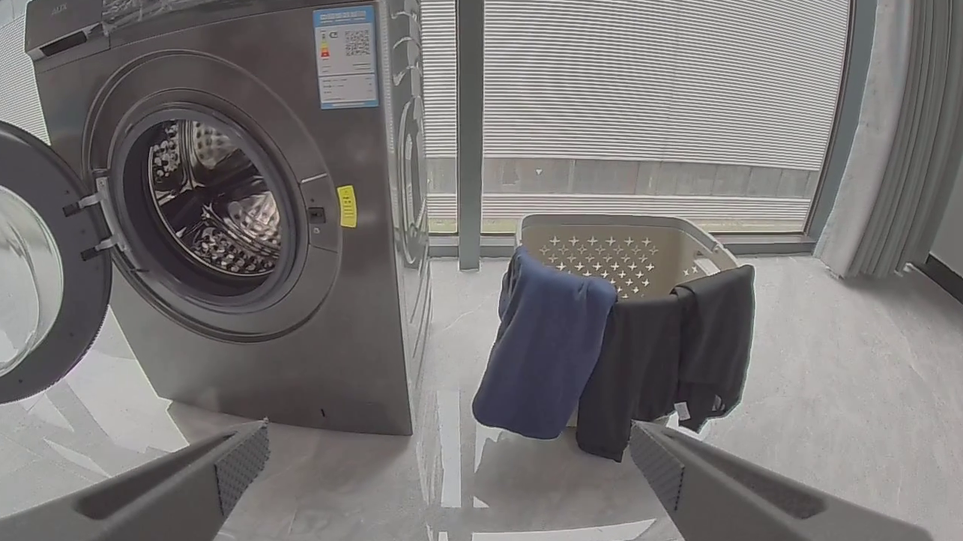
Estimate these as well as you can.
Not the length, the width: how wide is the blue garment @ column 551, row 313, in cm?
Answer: ~15.3 centimeters
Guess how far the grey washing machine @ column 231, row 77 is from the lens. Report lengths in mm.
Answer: ~411 millimeters
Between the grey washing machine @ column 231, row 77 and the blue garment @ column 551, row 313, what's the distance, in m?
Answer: ~0.519 meters
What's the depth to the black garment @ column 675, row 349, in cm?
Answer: ~54.5 centimeters
